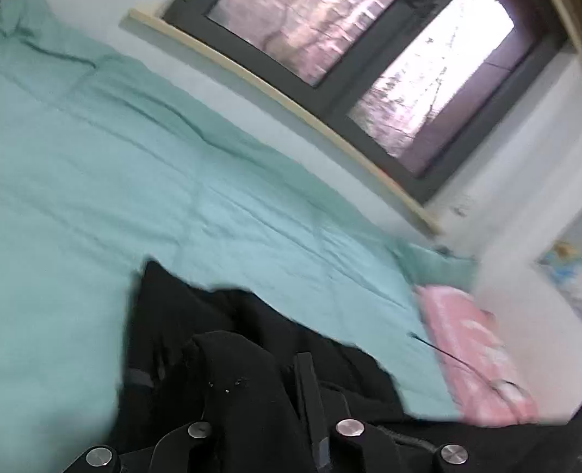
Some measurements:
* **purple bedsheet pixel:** No purple bedsheet in view
